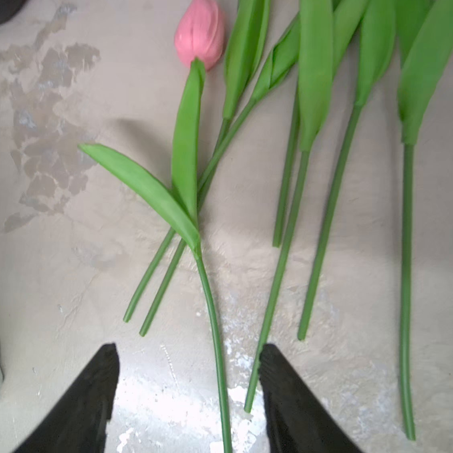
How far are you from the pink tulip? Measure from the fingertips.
18.4 centimetres.
